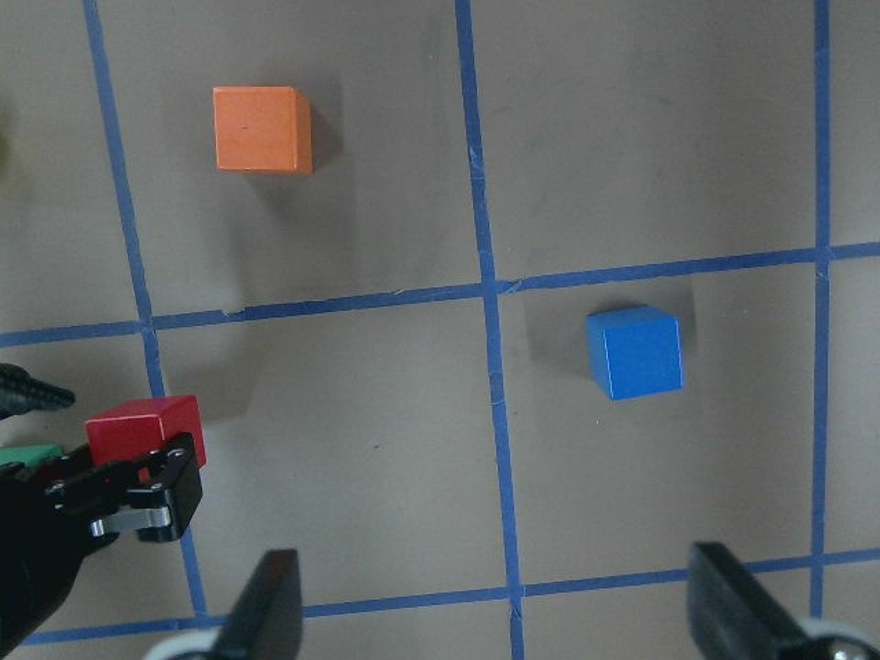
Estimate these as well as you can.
Question: Trimming a strip off just one side edge, which side, right or left, would you crop to cut out the red block at (x=139, y=426) but keep the blue block at (x=634, y=343)?
Answer: Left.

Question: Is the right half of the image free of the blue block at (x=634, y=343)?
Answer: No.

Question: If you push the red block at (x=139, y=426) sideways from its right side, as seen from the camera, does it move toward the gripper or away from the gripper?
Answer: Away from the gripper.

